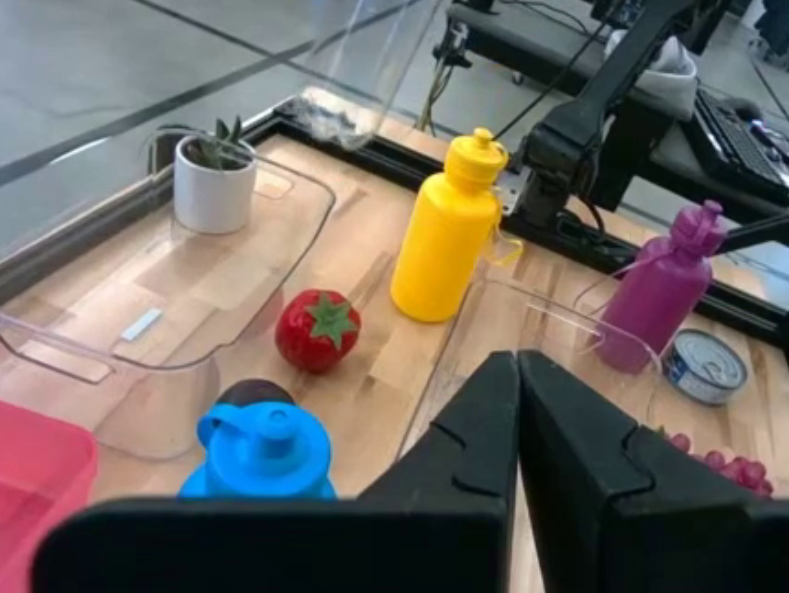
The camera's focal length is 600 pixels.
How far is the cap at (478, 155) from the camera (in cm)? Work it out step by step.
True size ≈ 5.0 cm
Edge pixels: (449, 146), (505, 164)
Apparent size = √((505 − 449)² + (164 − 146)²) = 59 px
Distance from the camera = focal length × true size ÷ apparent size = 600 × 5.0 ÷ 59 = 50.8 cm
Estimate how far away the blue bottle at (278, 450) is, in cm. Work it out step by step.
True size ≈ 4.6 cm
Edge pixels: (206, 449), (329, 451)
Apparent size = √((329 − 206)² + (451 − 449)²) = 123 px
Distance from the camera = focal length × true size ÷ apparent size = 600 × 4.6 ÷ 123 = 22.4 cm
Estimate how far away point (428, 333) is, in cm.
58.1
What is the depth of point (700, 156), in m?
1.053
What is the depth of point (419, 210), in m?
0.539
